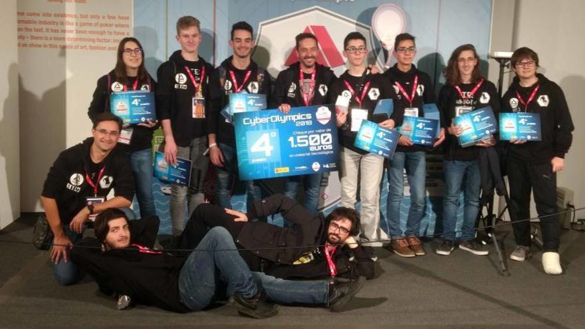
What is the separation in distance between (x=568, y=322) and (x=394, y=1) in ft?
10.1

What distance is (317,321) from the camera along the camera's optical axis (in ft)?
11.0

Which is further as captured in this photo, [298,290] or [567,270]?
[567,270]

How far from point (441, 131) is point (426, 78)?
17.2 inches

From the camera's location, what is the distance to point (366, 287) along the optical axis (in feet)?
12.9

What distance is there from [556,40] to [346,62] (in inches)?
76.6

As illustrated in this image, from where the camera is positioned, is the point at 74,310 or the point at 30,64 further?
the point at 30,64

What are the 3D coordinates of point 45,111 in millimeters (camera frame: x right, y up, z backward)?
(-2216, 477, -5414)

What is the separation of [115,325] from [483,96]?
3.10m

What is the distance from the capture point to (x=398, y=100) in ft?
15.1

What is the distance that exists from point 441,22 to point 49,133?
3.66 m

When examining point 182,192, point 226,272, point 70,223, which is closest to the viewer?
point 226,272

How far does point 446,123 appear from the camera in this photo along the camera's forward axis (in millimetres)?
4809

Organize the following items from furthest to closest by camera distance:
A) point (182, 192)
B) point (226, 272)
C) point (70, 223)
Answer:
point (182, 192) → point (70, 223) → point (226, 272)

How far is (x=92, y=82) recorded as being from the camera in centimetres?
537

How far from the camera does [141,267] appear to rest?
333cm

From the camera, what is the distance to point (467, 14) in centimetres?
539

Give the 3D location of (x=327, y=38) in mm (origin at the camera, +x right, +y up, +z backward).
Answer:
(308, 1116, -5332)

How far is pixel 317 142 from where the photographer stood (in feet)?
14.9

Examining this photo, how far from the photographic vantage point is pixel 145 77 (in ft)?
14.7

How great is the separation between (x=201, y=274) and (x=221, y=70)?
1836 mm

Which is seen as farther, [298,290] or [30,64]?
[30,64]

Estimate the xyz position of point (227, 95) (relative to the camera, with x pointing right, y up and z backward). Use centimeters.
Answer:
(-49, 52, -455)
